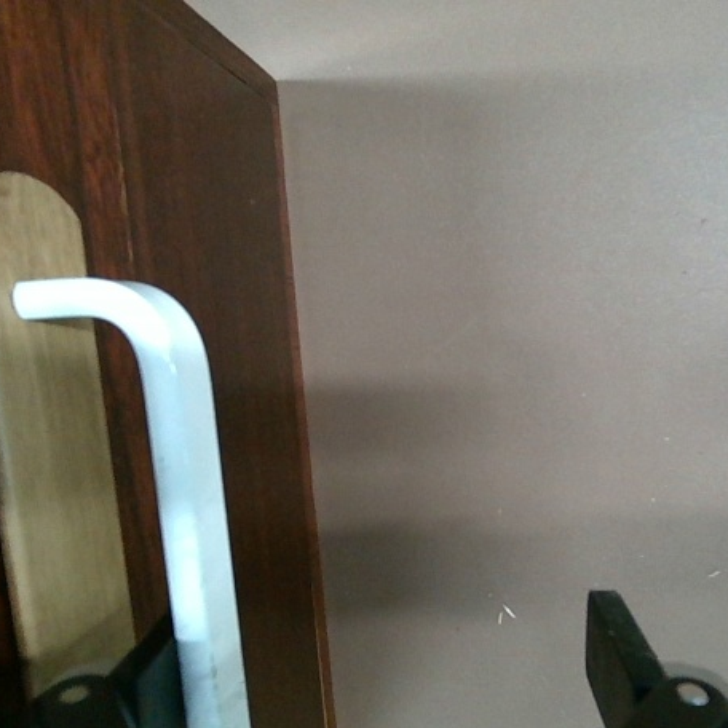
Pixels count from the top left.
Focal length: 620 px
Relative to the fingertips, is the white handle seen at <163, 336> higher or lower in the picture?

higher

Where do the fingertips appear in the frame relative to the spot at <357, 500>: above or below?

below

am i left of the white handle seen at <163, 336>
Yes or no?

no

